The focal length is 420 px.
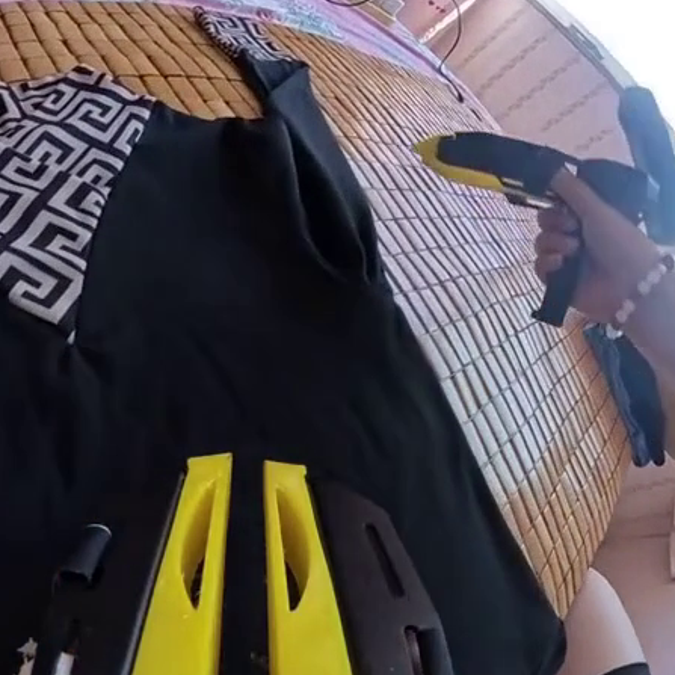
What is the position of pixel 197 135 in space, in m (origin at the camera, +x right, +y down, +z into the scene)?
(-0.096, -0.156, 0.299)

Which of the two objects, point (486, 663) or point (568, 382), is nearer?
point (486, 663)

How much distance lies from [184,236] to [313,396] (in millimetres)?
123

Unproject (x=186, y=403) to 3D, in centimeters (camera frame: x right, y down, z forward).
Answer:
(-7.3, 3.0, 19.8)

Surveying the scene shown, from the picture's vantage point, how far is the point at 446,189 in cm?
54.5

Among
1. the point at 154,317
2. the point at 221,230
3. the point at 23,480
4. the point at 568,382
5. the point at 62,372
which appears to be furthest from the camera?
the point at 568,382

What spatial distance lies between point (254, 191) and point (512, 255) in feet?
1.341

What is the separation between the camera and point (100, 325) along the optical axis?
19.0 cm

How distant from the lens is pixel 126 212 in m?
0.231

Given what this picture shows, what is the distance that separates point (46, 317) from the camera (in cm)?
17.4

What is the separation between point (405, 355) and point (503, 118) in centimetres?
146.3

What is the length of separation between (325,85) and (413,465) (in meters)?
0.468

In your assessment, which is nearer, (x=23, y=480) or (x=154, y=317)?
(x=23, y=480)

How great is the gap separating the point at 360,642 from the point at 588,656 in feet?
1.391

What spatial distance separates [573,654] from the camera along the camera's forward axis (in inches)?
12.24

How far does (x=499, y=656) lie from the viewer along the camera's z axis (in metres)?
0.238

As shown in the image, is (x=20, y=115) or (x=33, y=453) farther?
(x=20, y=115)

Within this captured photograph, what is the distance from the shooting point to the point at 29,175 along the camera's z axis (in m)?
0.202

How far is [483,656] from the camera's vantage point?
0.757 feet

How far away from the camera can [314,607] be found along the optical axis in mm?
68

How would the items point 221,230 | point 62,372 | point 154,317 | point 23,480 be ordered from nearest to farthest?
point 23,480
point 62,372
point 154,317
point 221,230

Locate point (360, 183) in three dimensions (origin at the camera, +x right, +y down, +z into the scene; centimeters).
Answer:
(2.5, -15.0, 41.6)

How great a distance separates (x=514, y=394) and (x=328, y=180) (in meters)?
0.258
